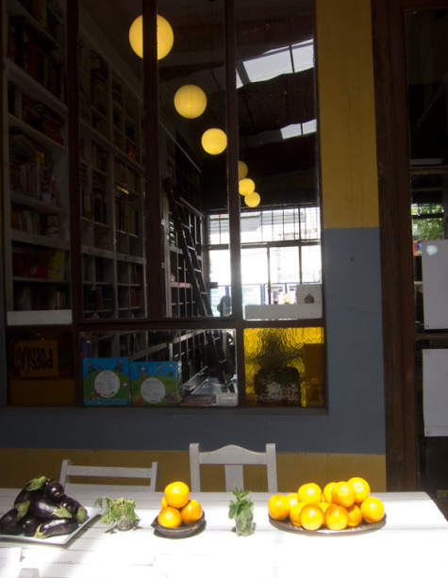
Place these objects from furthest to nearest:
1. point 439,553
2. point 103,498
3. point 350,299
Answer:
1. point 350,299
2. point 103,498
3. point 439,553

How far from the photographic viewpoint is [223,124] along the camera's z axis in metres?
3.11

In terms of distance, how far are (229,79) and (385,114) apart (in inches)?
36.7

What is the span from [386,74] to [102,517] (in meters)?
2.63

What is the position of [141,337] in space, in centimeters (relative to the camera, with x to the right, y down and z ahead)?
(-50, 29, 311)

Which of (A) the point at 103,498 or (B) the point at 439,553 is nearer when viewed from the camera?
(B) the point at 439,553

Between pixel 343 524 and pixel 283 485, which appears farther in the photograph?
pixel 283 485

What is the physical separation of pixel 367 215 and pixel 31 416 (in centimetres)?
228

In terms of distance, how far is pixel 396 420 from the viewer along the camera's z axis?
2.82m

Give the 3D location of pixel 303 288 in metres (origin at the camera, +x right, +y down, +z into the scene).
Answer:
(0.46, -0.01, 2.94)

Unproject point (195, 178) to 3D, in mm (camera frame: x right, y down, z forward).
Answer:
(-177, -691, 3187)

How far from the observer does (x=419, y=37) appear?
113 inches

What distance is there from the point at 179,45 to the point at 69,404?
2.38 metres

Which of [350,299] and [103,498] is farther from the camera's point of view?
[350,299]

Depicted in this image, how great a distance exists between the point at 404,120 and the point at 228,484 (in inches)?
85.1

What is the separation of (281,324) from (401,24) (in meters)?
1.83

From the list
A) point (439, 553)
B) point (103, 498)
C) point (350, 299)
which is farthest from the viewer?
point (350, 299)

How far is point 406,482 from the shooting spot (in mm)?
2836

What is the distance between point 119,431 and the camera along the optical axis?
2.98 meters

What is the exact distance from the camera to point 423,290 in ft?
9.42

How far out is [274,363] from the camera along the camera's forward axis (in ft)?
9.68

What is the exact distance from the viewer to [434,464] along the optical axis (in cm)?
286

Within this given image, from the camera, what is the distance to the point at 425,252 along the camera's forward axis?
2872mm
